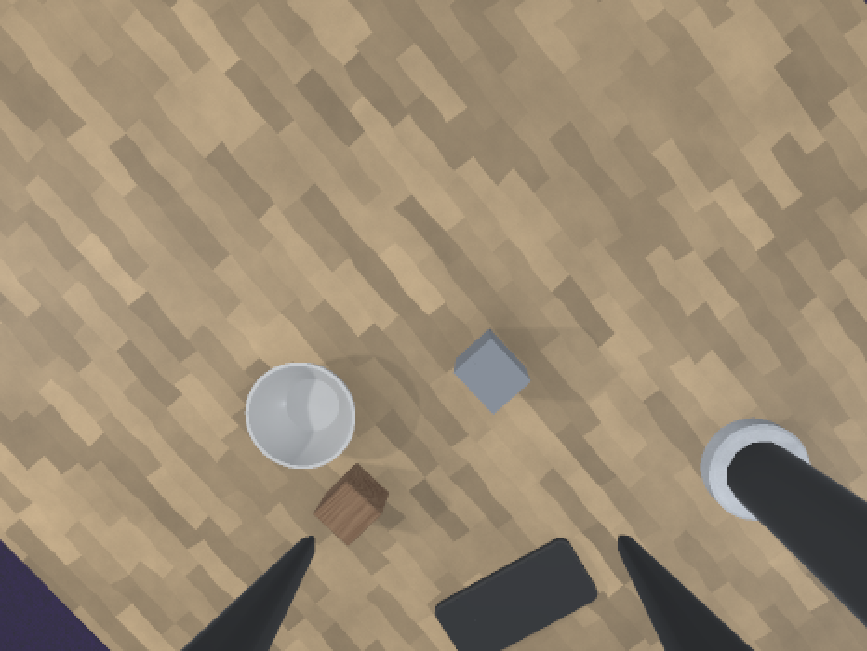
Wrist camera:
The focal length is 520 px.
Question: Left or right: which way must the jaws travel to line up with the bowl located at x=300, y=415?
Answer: I'd say left.

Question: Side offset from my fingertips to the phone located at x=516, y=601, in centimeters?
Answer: 4.5 centimeters to the right.

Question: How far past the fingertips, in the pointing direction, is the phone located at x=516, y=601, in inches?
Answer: Looks like 12.6 inches.

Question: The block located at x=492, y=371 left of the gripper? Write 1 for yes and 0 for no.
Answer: 0

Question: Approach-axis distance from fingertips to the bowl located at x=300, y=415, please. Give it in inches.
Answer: About 12.9 inches.

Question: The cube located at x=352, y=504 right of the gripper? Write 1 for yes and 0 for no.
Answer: 0

